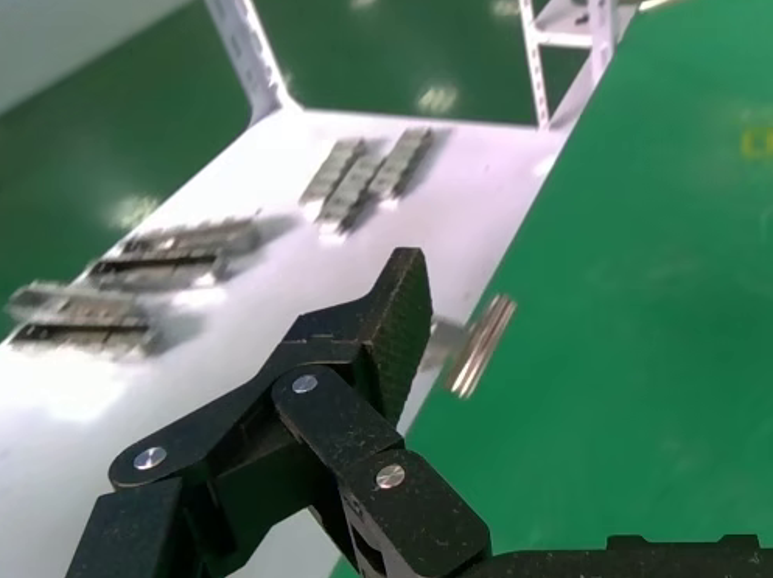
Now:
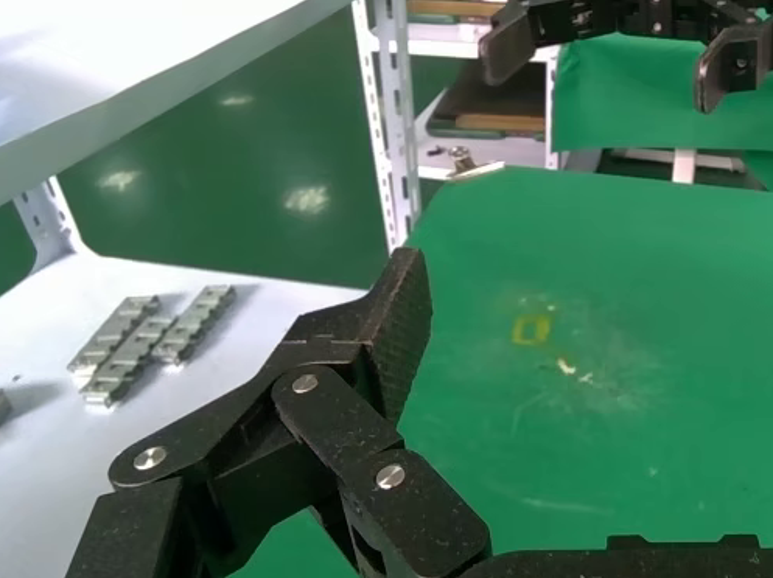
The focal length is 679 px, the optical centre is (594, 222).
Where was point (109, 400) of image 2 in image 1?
[339, 229]
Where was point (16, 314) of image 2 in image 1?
[245, 160]
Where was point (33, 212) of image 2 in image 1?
[246, 66]
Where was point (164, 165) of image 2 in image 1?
[321, 56]
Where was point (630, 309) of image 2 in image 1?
out of view
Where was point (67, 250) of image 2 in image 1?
[276, 105]
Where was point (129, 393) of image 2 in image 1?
[355, 225]
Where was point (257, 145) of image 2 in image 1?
[402, 32]
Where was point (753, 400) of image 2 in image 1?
out of view
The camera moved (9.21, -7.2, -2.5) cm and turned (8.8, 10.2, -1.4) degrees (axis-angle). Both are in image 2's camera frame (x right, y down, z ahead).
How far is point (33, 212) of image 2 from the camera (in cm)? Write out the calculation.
Match in image 1: (246, 66)
Lens distortion: small
Without the rotation = (246, 66) rotated by (-8.8, -10.2, 1.4) degrees = (91, 151)
Parallax in y = 151 − 212 = -61 px
Pixels from centre = 151 − 222 = -71 px
Depth = (focal length × move down − pixels from centre × move ahead) ÷ parallax = (679 × (-7.2) − (-71) × (-2.5)) ÷ (-61) = (-4888.8 − 177.5) ÷ (-61) = -5066.3 ÷ (-61) = 83.1 cm
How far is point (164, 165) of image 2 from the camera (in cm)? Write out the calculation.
Match in image 1: (321, 56)
Lens distortion: small
Without the rotation = (321, 56) rotated by (-8.8, -10.2, 1.4) degrees = (181, 145)
Parallax in y = 145 − 165 = -20 px
Pixels from centre = 145 − 222 = -77 px
Depth = (focal length × move down − pixels from centre × move ahead) ÷ parallax = (679 × (-7.2) − (-77) × (-2.5)) ÷ (-20) = (-4888.8 − 192.5) ÷ (-20) = -5081.3 ÷ (-20) = 254.1 cm
